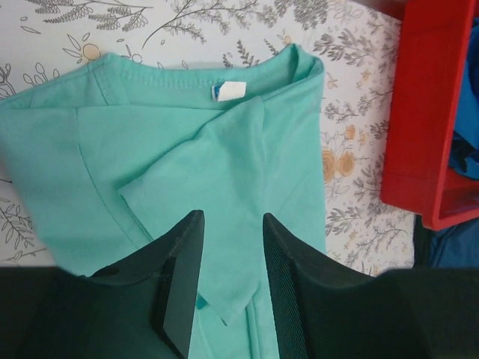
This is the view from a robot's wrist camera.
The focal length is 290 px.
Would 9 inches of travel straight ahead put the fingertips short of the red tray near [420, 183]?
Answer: Nope
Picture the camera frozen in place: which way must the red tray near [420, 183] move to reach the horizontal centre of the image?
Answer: Left
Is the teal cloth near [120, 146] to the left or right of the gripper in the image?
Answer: Left
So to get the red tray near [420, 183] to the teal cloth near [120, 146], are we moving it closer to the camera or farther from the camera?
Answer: Closer
